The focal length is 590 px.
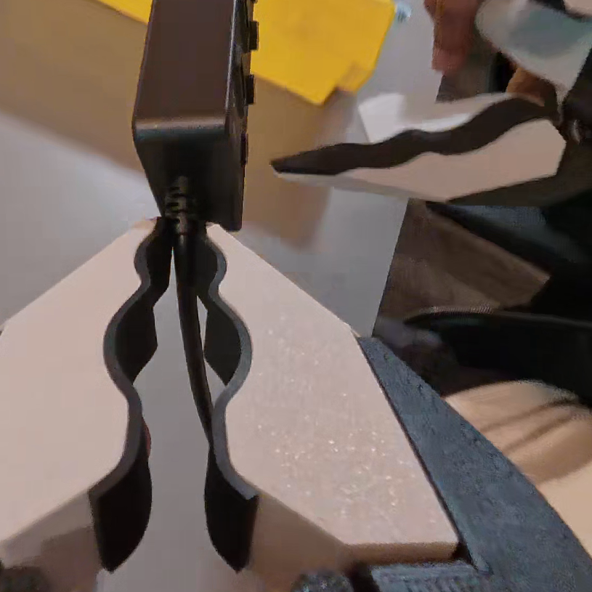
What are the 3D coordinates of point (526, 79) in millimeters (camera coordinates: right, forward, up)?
(87, 255, 88)

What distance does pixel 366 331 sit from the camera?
1.255 ft

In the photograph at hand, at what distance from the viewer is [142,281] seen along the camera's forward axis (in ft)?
0.340

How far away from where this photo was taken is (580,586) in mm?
69

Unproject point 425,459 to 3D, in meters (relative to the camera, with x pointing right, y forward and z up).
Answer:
(0.015, 0.079, -0.020)

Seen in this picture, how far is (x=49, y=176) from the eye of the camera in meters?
0.332

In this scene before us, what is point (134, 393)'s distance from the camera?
83 mm

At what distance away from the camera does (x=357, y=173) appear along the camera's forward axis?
0.200m

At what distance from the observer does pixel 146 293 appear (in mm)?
101

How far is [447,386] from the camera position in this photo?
17.73 inches

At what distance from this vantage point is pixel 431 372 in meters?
0.464
